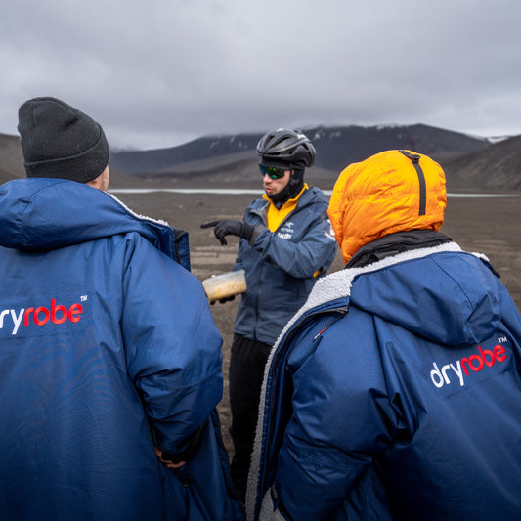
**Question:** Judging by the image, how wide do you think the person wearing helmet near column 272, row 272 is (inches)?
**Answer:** The estimated width of the person wearing helmet near column 272, row 272 is 22 in.

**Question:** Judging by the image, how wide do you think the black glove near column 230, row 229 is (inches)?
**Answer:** The estimated width of the black glove near column 230, row 229 is 4 in.

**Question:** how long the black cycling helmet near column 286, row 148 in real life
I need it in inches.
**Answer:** At its longest, the black cycling helmet near column 286, row 148 measures roughly 10 in.

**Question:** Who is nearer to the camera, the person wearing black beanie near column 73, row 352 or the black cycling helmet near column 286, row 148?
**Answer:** In the depth comparison of the person wearing black beanie near column 73, row 352 and the black cycling helmet near column 286, row 148, the closer one is the person wearing black beanie.

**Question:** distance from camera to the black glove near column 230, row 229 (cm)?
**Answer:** The black glove near column 230, row 229 is at a depth of 213 cm.

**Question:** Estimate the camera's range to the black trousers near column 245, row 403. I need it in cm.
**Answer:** From the viewpoint of this photo, the black trousers near column 245, row 403 is 223 cm away.

